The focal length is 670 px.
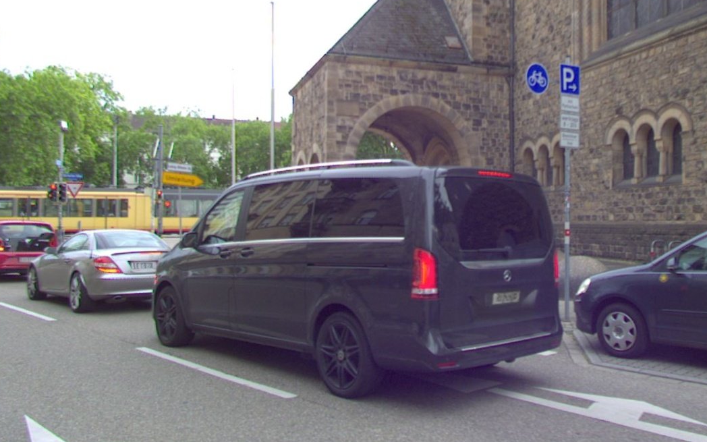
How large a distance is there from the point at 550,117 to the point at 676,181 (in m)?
6.29

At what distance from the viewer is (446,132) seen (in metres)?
24.9

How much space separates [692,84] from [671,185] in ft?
8.30

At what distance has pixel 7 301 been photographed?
1324cm

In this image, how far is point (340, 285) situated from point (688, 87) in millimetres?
13929

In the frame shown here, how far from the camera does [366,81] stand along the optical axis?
2328cm

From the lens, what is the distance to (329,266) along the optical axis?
5593mm

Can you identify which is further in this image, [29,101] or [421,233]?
[29,101]

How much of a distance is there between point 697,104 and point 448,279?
13.6 m

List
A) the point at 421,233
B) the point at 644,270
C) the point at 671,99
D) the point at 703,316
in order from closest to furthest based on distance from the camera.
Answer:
the point at 421,233
the point at 703,316
the point at 644,270
the point at 671,99

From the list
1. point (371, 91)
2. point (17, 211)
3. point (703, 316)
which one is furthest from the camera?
point (17, 211)

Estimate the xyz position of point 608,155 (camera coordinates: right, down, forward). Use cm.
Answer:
(749, -185, 1898)

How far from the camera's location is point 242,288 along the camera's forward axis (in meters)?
6.72

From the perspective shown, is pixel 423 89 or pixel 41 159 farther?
pixel 41 159

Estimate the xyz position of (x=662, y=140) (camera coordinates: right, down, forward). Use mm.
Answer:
(8101, -2048, 16838)

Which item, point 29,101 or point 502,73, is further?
point 29,101

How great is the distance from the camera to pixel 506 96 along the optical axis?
24715 millimetres

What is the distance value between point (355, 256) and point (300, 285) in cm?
59

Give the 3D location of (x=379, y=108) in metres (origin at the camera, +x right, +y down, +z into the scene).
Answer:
(0.95, -3.82, 23.40)

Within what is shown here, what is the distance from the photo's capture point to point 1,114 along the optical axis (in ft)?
219

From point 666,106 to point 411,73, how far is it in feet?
31.3

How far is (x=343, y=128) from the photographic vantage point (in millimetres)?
23069

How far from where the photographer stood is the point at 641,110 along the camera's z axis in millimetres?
17532
